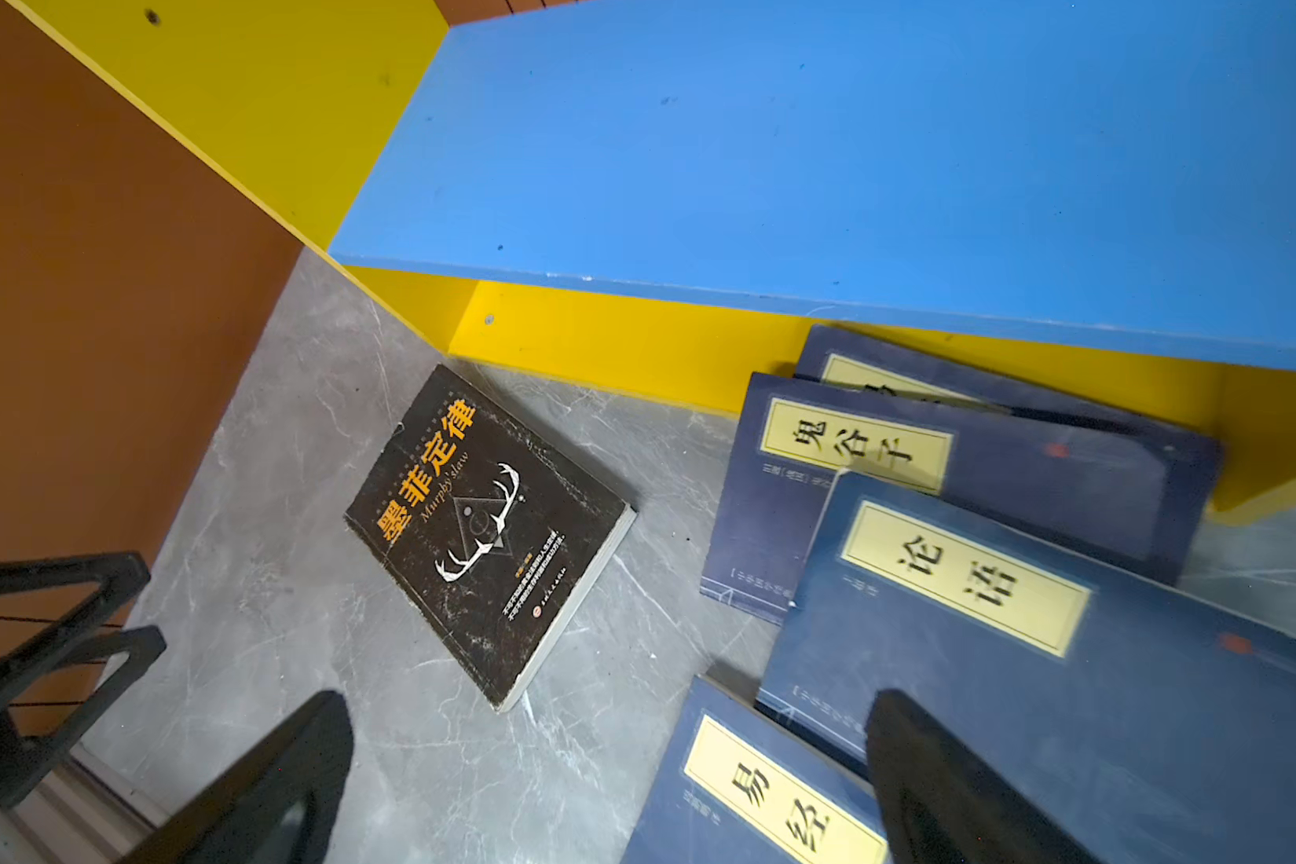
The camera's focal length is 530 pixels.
depth to the black book near (484, 519) (cm): 38.5
the black book near (484, 519) span across (cm): 14.3
nearest pick (the cover near (1075, 483), the navy book near (1185, 732)): navy book
